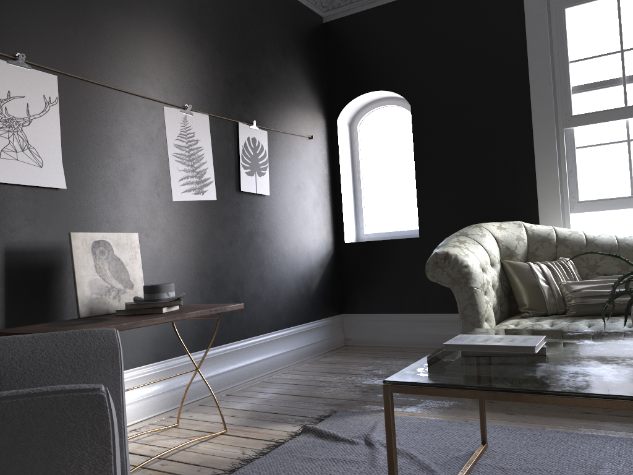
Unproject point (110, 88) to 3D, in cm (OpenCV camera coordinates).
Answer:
(-129, -100, 342)

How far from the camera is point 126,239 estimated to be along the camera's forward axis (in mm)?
3090

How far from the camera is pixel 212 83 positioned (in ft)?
14.0

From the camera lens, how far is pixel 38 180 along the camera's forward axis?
2.94 m

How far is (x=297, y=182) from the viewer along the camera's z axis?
207 inches

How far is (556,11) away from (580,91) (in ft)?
2.37

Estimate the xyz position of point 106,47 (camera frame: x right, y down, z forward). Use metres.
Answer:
(-1.31, -1.25, 3.41)

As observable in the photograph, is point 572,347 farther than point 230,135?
No

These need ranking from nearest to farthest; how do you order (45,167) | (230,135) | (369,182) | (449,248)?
(45,167), (449,248), (230,135), (369,182)

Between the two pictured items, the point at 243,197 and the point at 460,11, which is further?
the point at 460,11

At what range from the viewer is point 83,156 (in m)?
3.22

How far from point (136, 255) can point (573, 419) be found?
101 inches

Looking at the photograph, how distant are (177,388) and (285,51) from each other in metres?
3.27

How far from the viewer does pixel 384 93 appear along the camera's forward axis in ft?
18.7

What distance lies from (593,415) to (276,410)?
5.97ft

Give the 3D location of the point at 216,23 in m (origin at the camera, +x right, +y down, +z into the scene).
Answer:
(-0.80, -1.78, 4.35)

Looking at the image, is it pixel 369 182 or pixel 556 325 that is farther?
pixel 369 182

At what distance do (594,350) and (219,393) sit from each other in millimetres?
2805

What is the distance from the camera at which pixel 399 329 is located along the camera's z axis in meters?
5.51

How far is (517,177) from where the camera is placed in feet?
16.2

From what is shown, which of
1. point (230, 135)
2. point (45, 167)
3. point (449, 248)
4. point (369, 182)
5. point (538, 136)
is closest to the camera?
point (45, 167)

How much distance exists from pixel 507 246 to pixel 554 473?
211cm

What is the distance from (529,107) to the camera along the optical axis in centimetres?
487
